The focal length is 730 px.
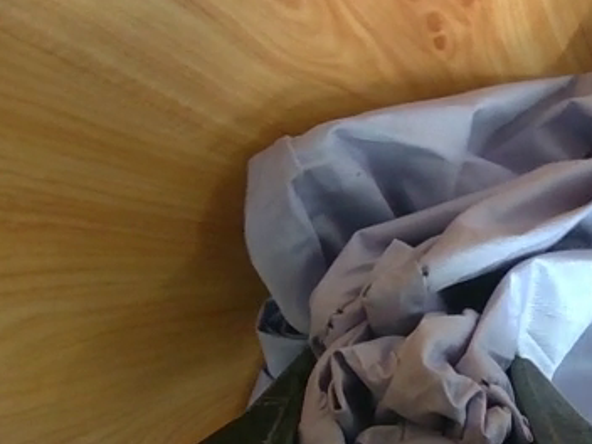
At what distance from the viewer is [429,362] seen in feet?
0.353

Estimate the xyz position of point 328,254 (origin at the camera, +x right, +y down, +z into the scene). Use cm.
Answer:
(0.7, 0.6, 14.2)

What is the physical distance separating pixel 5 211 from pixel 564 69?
0.471ft

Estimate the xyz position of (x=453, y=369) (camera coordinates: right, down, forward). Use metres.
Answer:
(0.024, 0.023, 0.109)

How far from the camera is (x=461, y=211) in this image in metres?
0.138

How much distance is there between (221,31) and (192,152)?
0.019 metres

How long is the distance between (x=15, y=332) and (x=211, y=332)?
3.8 centimetres

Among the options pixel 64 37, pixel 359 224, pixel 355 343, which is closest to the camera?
pixel 64 37

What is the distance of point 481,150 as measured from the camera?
15.8 centimetres

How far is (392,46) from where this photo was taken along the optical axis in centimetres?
14.0

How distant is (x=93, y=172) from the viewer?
0.110 meters

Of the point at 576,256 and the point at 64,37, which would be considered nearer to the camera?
the point at 64,37

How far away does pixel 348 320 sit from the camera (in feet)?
0.412

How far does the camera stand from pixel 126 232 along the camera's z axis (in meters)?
0.118

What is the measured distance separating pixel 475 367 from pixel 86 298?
0.202 ft

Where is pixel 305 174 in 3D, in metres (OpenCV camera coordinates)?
(0.002, -0.008, 0.132)

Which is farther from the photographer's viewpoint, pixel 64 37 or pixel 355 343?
pixel 355 343

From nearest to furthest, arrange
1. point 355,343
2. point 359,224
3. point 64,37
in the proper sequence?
point 64,37
point 355,343
point 359,224

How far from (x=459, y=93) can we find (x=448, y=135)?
0.019m

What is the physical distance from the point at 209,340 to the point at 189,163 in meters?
0.039

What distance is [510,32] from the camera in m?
0.164

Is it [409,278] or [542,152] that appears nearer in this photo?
[409,278]

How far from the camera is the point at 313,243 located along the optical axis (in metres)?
0.137
